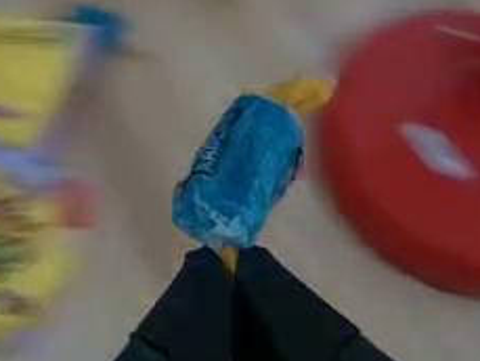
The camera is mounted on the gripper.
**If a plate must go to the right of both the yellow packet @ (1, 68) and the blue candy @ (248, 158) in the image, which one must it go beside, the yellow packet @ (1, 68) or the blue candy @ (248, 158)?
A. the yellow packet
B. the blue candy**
B

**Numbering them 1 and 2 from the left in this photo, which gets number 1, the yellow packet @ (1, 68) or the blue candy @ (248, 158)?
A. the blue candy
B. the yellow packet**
B

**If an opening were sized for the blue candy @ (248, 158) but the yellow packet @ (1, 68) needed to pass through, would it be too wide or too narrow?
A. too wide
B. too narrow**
B

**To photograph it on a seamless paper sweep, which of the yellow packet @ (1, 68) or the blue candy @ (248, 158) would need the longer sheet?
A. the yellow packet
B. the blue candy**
A

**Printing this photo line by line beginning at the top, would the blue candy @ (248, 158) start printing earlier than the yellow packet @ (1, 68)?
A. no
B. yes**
A

